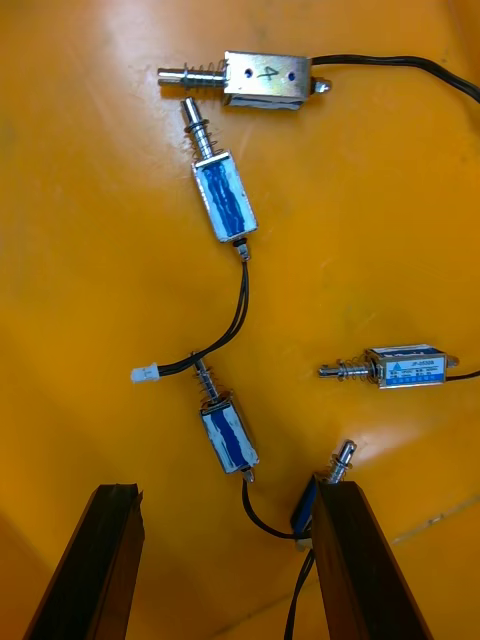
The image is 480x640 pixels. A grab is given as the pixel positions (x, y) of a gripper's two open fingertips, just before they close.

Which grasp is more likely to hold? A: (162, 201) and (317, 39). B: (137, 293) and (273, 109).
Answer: A

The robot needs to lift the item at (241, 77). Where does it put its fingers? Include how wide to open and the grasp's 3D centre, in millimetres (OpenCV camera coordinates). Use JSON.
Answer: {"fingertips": [[177, 232], [321, 41]], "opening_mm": 87, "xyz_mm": [6, -64, 147]}

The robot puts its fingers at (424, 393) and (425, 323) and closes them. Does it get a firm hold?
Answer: Yes

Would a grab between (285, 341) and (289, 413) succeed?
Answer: No

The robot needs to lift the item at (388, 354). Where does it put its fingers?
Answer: [[373, 326], [373, 402]]

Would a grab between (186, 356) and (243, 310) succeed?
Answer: No

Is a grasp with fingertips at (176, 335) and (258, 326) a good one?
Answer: No

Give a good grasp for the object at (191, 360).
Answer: [[190, 305], [238, 360]]

